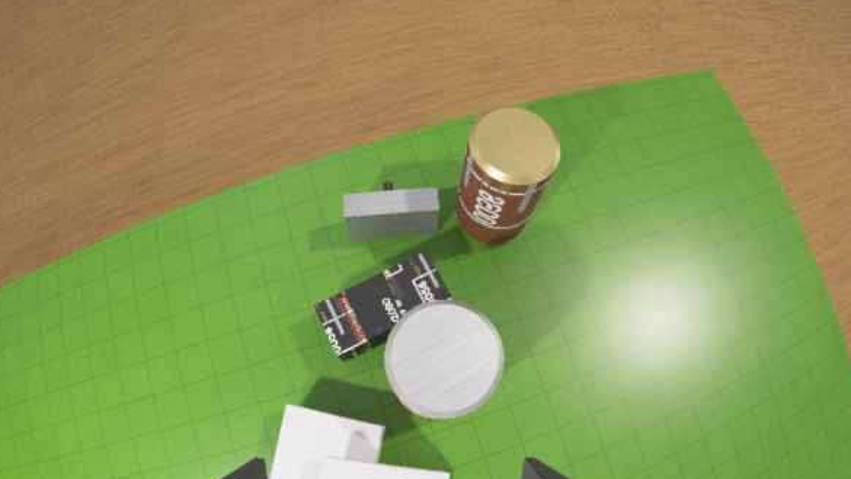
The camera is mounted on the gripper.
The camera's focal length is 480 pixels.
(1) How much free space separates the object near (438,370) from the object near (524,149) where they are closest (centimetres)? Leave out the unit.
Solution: 8
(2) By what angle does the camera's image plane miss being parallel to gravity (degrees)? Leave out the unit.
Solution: 69
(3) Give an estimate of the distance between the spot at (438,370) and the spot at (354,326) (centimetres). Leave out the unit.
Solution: 10
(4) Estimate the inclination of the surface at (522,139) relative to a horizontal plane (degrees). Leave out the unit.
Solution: 0
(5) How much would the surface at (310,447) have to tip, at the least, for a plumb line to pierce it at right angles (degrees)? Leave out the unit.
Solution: 0
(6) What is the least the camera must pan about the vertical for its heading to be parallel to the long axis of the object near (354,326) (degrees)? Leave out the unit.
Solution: 59
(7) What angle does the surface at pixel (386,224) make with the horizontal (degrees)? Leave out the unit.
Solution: 90
